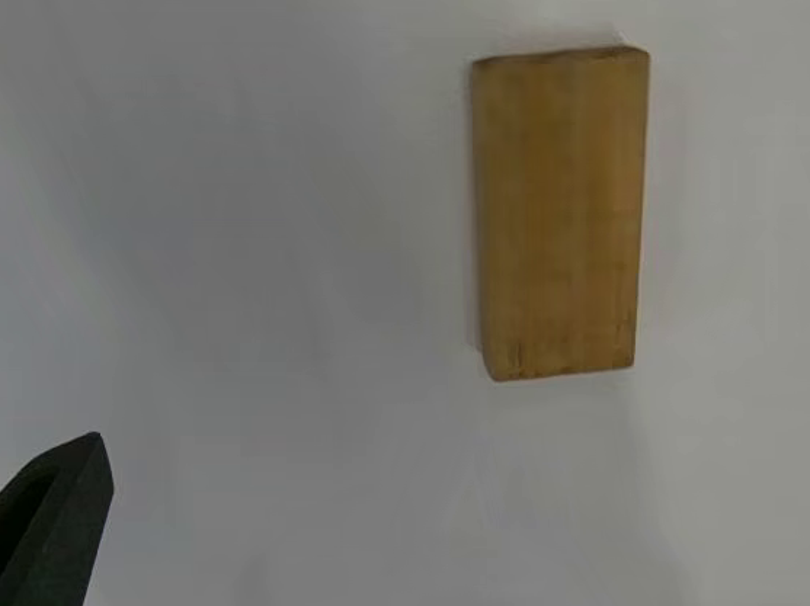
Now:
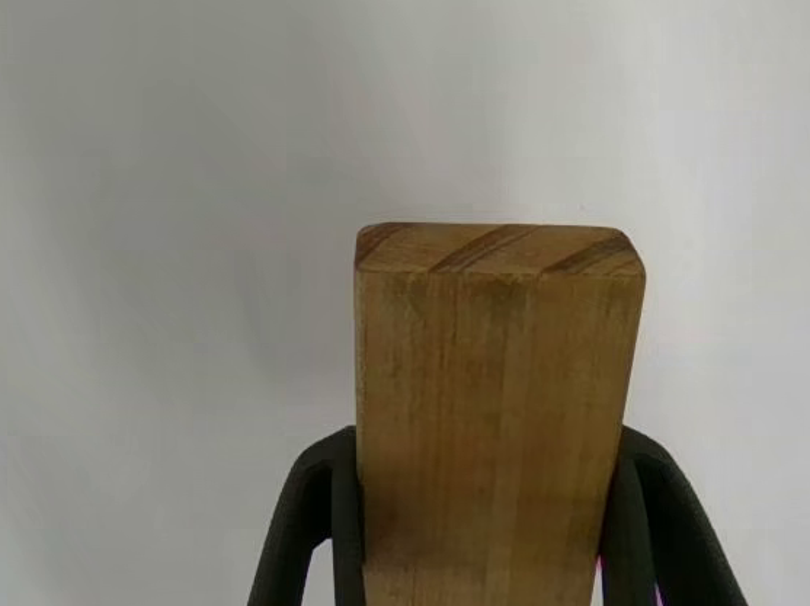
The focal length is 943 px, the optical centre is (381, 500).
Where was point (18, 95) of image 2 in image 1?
out of view
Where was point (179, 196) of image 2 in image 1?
out of view
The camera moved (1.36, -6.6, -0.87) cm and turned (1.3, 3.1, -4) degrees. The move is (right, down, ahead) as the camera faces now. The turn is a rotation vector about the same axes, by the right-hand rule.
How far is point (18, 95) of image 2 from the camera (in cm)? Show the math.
Same point in image 1: out of view, so can't triangulate
Depth by eye ~ 17.6 cm
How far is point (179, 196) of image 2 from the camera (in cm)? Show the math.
Same point in image 1: out of view, so can't triangulate
Depth by eye ~ 18.7 cm
